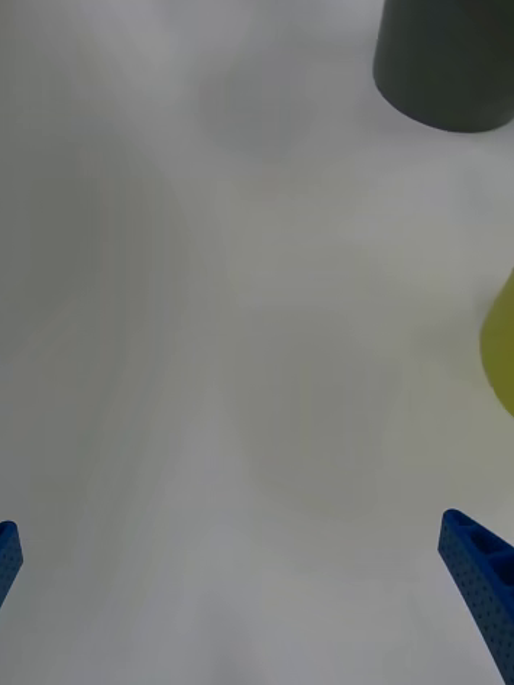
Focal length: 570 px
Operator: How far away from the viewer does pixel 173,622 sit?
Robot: 31.5 cm
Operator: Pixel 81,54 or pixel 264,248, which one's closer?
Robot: pixel 264,248
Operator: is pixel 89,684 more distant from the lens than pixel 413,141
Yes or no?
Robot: no
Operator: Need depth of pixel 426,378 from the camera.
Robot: 41.6 cm
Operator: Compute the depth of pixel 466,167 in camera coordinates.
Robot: 53.4 cm
